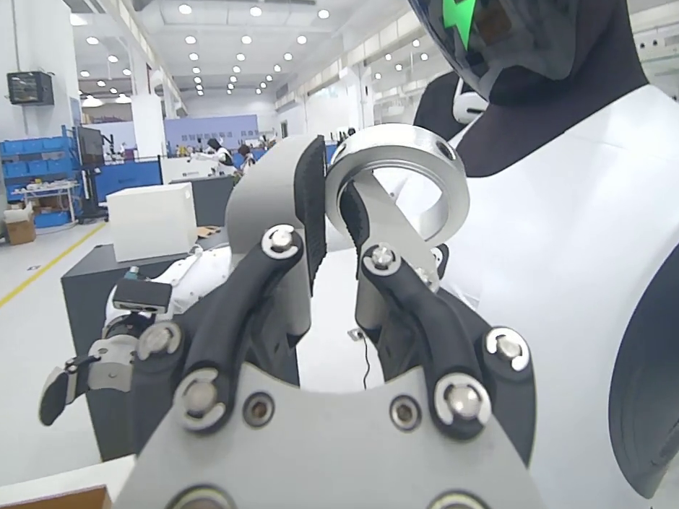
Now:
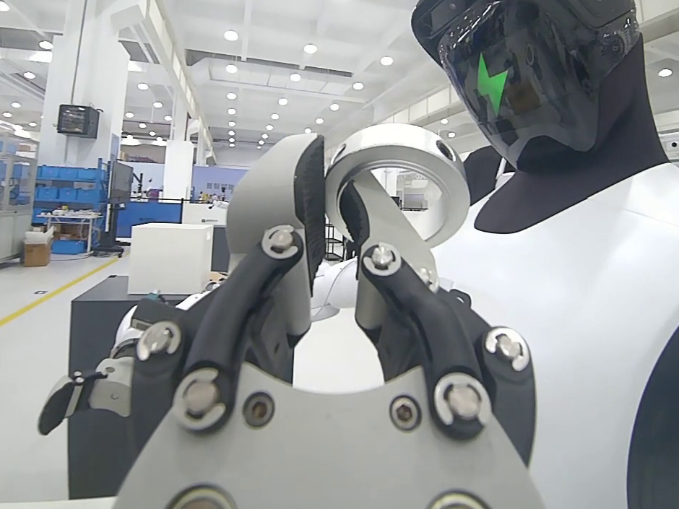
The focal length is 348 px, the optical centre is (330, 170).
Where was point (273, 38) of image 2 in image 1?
out of view
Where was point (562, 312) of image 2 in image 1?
[540, 257]
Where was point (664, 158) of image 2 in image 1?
[644, 79]
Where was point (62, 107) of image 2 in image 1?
[10, 76]
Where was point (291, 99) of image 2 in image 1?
[255, 37]
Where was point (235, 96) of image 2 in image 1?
[194, 39]
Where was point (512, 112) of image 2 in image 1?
[483, 43]
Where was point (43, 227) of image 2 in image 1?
[21, 204]
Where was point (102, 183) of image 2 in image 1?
[71, 151]
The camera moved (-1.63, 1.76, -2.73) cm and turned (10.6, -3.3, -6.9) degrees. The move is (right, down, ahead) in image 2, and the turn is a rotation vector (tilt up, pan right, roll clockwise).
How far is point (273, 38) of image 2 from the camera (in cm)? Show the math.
Same point in image 1: out of view, so can't triangulate
Estimated depth ≈ 655.3 cm
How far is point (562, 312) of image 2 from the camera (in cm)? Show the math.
Same point in image 1: (540, 257)
Lens distortion: too large to triangulate
Estimated depth ≈ 22.9 cm
